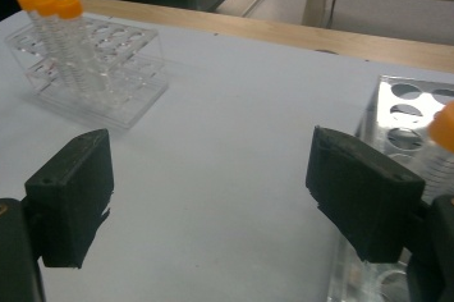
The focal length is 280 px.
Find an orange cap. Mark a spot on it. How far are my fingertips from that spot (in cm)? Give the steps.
Where the fingertips would meet: at (212, 169), depth ≈ 11.2 cm
Orange cap: at (69, 10), depth ≈ 22.6 cm
Forward = object depth − fingertip depth = 22.6 − 11.2 = 11.4 cm
Right of the fingertips ≈ -10.7 cm
Down from the fingertips ≈ -12.2 cm
Straight-line distance = √(forward² + right² + down²) = √(11.4² + (-10.7)² + (-12.2)²) = 19.8 cm
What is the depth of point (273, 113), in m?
0.291
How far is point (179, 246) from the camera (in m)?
0.209
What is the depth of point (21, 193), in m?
0.254
